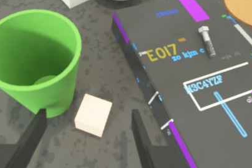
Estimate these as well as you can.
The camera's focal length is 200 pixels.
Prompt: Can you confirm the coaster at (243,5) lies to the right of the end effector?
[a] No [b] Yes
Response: b

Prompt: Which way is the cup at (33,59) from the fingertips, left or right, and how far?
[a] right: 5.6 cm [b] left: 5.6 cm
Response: b

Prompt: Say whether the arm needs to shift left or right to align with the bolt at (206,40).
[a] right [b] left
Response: a

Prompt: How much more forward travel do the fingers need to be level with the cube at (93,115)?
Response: 1.7 cm

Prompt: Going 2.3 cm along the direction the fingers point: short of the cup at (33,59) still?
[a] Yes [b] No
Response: a

